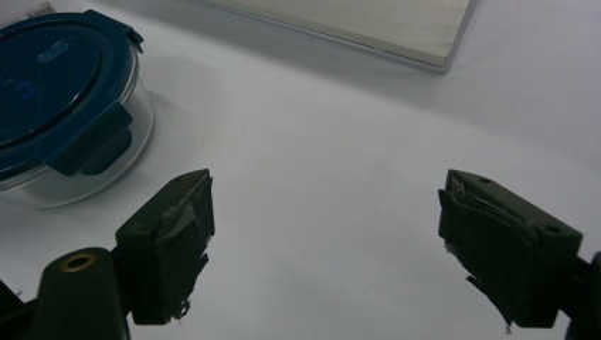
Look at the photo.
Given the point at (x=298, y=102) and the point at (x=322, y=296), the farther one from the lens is the point at (x=298, y=102).
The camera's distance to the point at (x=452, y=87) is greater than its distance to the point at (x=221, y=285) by 6.0 cm.
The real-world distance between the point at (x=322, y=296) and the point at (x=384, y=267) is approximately 4.0 cm.
